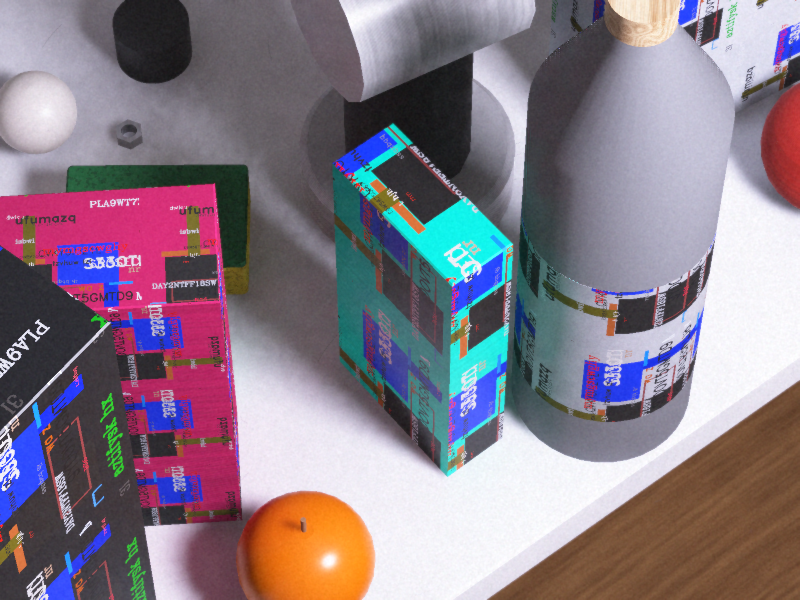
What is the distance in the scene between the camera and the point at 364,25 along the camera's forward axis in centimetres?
132.4

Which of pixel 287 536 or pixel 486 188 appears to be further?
pixel 486 188

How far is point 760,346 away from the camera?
1456mm

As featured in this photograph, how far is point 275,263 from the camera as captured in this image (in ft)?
4.86

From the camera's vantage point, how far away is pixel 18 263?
1.12 metres

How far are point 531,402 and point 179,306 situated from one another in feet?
0.77

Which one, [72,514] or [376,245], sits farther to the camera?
[376,245]

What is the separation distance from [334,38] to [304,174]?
0.444ft

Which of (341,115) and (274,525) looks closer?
(274,525)

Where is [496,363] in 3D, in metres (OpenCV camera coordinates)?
(0.045, 0.029, 1.360)

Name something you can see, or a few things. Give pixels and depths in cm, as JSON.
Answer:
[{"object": "cylinder", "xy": [152, 39], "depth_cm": 152.4}, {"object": "ball", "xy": [36, 112], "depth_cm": 148.5}]

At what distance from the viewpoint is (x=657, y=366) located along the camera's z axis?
4.441 ft

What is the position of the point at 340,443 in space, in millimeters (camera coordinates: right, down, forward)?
(-29, 70, 1427)

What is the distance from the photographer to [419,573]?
139.0 centimetres

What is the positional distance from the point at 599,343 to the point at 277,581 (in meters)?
0.18

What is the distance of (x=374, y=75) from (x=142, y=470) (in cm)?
21.1

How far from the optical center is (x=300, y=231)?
1493 mm

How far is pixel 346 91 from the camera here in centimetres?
137.1
